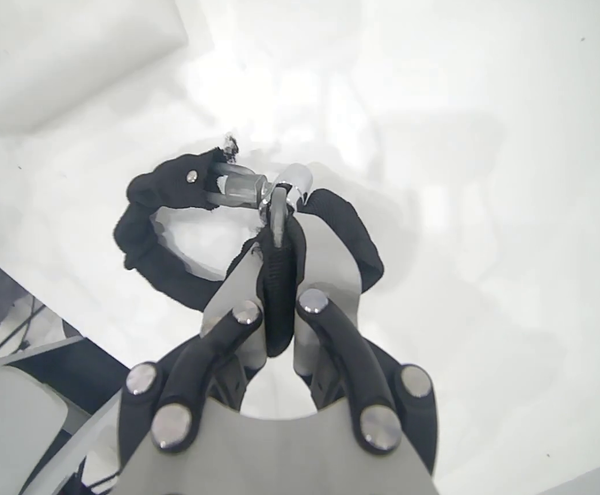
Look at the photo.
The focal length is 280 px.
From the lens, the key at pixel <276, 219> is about 11 cm away.
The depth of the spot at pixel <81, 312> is 25 cm.
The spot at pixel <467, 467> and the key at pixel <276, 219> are 33 cm apart.
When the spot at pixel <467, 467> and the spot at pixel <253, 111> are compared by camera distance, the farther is the spot at pixel <467, 467>.
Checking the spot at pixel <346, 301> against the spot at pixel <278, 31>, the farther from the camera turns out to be the spot at pixel <278, 31>.
